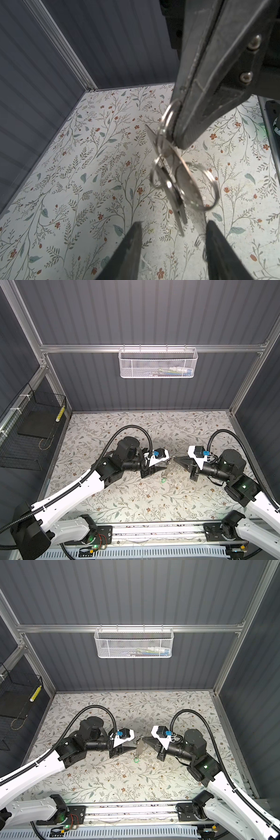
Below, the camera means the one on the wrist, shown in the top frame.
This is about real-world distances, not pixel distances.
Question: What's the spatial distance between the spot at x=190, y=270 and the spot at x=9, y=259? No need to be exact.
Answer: 16 inches

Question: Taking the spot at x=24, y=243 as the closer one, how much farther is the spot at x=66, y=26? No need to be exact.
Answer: 9 inches

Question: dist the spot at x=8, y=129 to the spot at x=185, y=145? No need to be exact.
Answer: 26 inches

